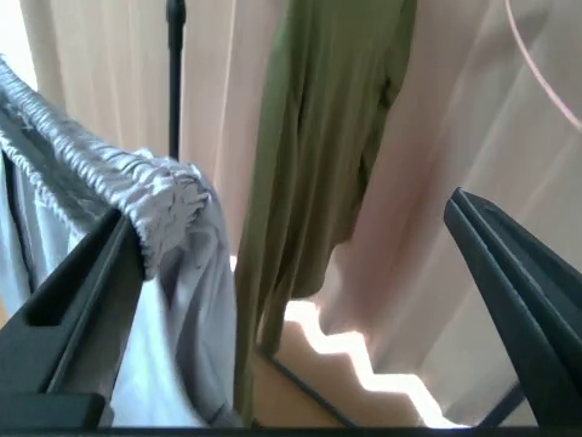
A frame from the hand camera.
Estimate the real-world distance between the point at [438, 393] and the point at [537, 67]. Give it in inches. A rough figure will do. The distance is about 32 in.
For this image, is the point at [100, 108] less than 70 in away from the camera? yes
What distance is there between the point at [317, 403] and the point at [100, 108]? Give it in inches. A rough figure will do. I'd say 39 in.
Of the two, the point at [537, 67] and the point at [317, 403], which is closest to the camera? It looks like the point at [537, 67] is nearer.
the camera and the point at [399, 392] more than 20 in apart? yes
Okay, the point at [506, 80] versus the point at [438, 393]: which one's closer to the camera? The point at [506, 80] sits closer.
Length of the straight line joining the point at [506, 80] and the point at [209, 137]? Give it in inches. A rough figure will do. Close to 25 in.
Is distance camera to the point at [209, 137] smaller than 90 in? yes
